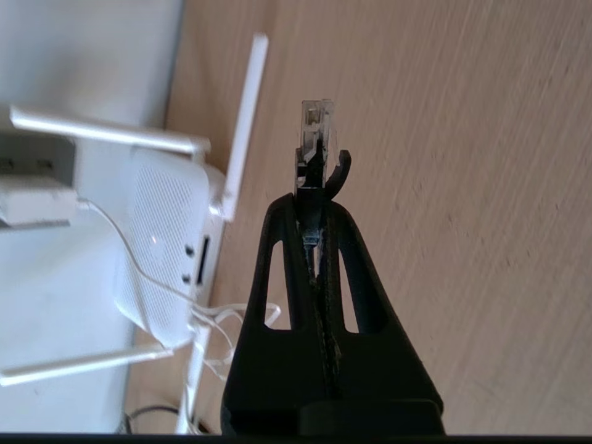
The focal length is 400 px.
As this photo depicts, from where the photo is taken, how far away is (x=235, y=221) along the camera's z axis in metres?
0.396

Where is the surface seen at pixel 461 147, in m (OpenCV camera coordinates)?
(0.112, -0.051, 0.285)

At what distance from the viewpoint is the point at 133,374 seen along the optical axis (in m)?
0.506

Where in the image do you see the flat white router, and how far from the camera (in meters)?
(158,246), 0.412 meters

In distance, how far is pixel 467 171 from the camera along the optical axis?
0.285m

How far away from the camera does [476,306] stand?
0.960 feet

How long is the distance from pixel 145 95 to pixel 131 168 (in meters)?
0.076

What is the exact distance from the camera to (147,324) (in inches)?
17.42

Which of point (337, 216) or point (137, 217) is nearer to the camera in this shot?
point (337, 216)

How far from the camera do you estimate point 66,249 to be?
15.27 inches

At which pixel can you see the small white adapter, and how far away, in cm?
[28,200], 31.2 cm

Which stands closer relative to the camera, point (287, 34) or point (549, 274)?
point (549, 274)

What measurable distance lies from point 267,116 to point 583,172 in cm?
23.2

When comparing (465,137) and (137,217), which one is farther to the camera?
(137,217)

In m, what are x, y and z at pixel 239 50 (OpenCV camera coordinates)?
(-0.053, -0.155, 0.365)

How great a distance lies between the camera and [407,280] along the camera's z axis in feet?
1.031

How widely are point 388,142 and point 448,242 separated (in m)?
0.085

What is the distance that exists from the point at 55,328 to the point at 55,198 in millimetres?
163

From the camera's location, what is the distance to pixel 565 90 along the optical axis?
0.825 ft
